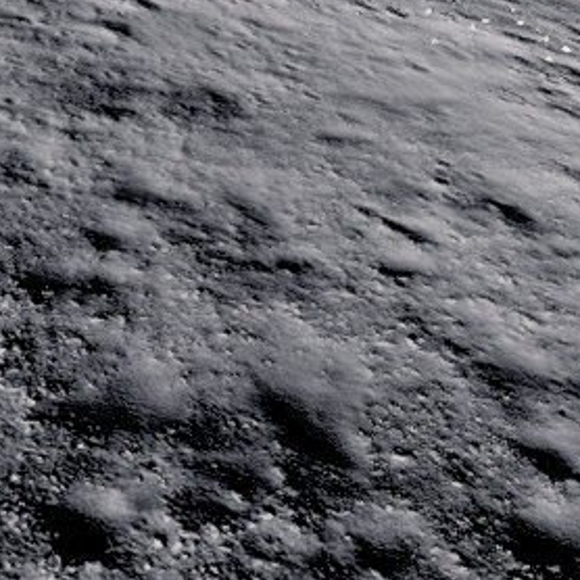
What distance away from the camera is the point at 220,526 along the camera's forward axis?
573cm

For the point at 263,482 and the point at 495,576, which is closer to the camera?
the point at 495,576

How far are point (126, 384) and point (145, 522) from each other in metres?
1.54

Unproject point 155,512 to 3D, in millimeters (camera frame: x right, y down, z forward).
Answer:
(-992, 1718, 5810)

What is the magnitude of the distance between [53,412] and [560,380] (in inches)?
204

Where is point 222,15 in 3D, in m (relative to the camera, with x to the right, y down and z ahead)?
(-1.66, -7.02, 17.01)

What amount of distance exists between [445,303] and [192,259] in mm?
3204

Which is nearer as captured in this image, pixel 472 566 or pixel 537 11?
pixel 472 566

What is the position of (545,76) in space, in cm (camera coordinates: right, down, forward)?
(659, -554, 1593)

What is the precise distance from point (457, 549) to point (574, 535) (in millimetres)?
1106

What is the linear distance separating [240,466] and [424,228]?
4.93 m

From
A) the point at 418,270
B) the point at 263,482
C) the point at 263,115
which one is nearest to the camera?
the point at 263,482

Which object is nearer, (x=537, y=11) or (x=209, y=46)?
(x=209, y=46)

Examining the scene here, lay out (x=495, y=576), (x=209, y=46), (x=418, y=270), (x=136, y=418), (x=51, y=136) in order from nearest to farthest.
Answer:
1. (x=495, y=576)
2. (x=136, y=418)
3. (x=418, y=270)
4. (x=51, y=136)
5. (x=209, y=46)

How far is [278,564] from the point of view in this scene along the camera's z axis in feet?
18.0

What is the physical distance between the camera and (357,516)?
584 centimetres

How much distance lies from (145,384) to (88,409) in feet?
1.74

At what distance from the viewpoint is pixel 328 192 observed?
10367mm

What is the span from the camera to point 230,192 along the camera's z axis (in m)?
10.1

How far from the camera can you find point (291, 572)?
5.43 metres

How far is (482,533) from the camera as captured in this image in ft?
18.9

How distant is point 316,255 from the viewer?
9008 millimetres

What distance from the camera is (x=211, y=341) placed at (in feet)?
24.6
